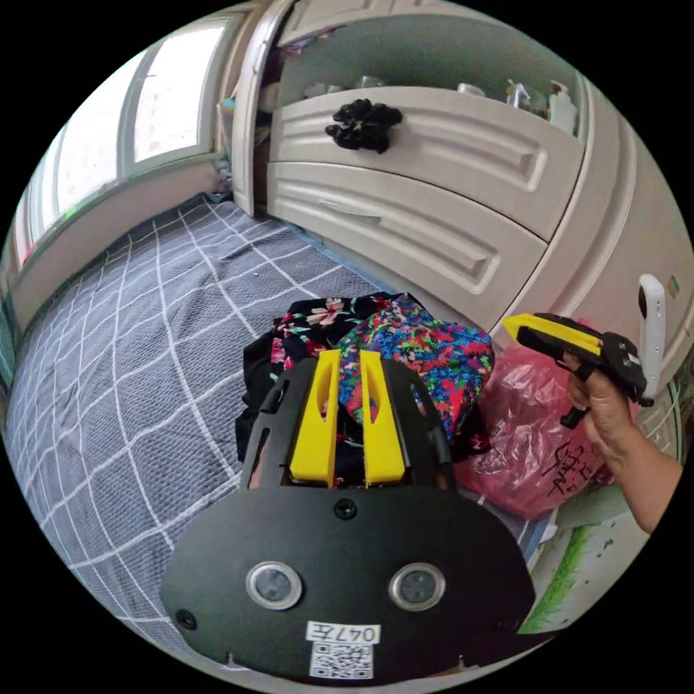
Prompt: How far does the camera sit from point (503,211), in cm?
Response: It's about 24.2 cm away.

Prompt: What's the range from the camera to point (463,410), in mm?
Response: It's roughly 259 mm from the lens.

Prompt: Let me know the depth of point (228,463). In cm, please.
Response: Maybe 24.5 cm.

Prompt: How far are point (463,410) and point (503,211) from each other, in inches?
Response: ~13.7 in

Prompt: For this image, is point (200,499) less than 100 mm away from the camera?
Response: No.

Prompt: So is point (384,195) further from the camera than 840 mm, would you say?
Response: No.

